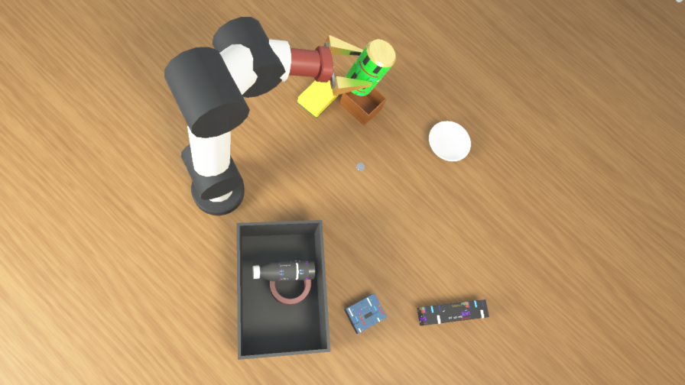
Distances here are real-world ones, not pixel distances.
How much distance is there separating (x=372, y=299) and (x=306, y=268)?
0.20m

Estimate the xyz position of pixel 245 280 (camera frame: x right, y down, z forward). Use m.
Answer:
(-0.241, 0.220, 1.148)

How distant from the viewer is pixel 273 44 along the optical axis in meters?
0.86

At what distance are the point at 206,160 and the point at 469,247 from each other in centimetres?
74.6

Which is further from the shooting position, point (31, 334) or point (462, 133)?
point (462, 133)

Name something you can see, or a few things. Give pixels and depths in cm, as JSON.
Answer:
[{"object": "bin", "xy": [365, 104], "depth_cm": 135.7}, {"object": "box", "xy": [452, 312], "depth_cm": 117.1}, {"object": "bottle", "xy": [285, 270], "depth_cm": 107.0}]

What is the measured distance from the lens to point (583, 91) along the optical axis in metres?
1.51

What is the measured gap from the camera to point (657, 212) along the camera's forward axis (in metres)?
1.41

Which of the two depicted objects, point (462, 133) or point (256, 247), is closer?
point (256, 247)

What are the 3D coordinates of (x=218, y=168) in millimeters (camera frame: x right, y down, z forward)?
(-259, -50, 963)

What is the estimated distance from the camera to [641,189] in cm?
142.5

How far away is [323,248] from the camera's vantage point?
3.560 ft

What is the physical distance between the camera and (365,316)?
3.754 ft

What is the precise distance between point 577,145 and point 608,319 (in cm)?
52.4

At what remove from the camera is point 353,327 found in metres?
1.15

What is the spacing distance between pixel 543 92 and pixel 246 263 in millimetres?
1063

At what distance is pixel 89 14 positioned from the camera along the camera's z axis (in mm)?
1306

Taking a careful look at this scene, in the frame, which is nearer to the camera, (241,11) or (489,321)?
(489,321)
